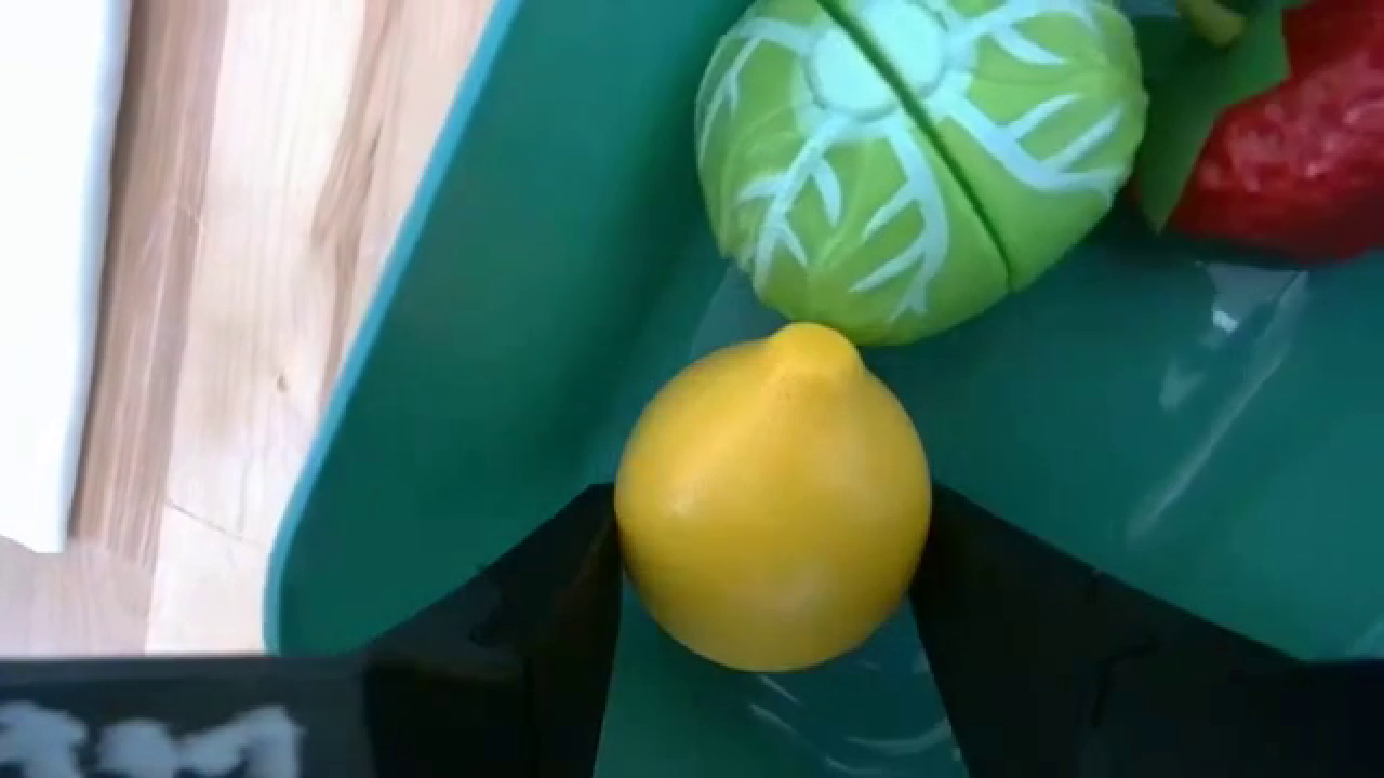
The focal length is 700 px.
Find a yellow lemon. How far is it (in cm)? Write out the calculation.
Position in the image: (770, 483)
Edge pixels: (701, 362), (846, 652)
Apparent size = √((846 - 701)² + (652 - 362)²) = 324 px
True size ≈ 4.2 cm
Distance from the camera = focal length · true size / apparent size = 700 · 4.2 / 324 = 9.1 cm
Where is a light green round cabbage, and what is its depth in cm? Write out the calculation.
Position in the image: (920, 126)
Edge pixels: (701, 171), (1127, 171)
Apparent size = 1127 - 701 = 426 px
True size ≈ 5.1 cm
Distance from the camera = focal length · true size / apparent size = 700 · 5.1 / 426 = 8.4 cm
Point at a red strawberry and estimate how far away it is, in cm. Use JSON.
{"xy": [1285, 182], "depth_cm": 8.4}
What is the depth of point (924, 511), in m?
0.09
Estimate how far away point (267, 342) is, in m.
0.13
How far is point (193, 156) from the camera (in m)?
0.13
